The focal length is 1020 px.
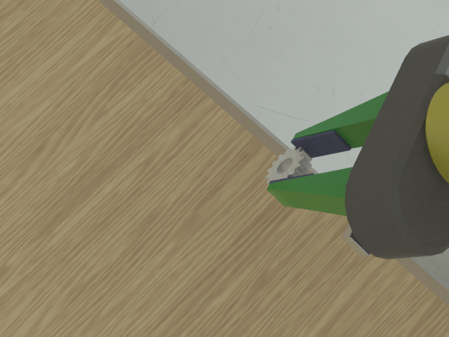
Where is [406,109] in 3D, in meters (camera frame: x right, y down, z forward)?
(0.089, -0.029, 0.499)

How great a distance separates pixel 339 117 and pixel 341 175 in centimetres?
5.4

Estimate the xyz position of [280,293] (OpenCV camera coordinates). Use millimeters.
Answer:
(78, 174, 1419)

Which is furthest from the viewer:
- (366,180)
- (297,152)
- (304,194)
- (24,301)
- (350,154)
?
(24,301)

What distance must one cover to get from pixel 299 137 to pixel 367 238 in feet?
0.406

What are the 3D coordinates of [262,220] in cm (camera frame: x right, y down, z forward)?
(5.4, 7.4, 145.7)

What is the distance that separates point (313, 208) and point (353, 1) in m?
0.232

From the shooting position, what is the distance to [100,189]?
1475 millimetres

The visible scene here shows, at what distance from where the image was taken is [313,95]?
716 millimetres

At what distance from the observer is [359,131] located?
566mm

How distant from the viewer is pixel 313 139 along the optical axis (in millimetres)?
588

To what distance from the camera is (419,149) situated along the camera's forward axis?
483 millimetres

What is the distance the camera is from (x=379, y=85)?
718mm

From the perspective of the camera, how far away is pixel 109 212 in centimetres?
146.3

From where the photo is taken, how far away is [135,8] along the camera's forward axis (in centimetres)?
74.2

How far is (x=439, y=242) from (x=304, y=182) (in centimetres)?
9.9

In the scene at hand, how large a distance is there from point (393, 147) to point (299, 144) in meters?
0.122

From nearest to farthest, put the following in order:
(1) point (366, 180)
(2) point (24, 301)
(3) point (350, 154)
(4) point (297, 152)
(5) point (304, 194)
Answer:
1. (1) point (366, 180)
2. (5) point (304, 194)
3. (4) point (297, 152)
4. (3) point (350, 154)
5. (2) point (24, 301)

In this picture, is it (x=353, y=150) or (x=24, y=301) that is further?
(x=24, y=301)

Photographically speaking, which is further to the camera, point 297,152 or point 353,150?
point 353,150

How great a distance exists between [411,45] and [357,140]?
18.0 cm

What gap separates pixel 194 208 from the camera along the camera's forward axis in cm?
146.4
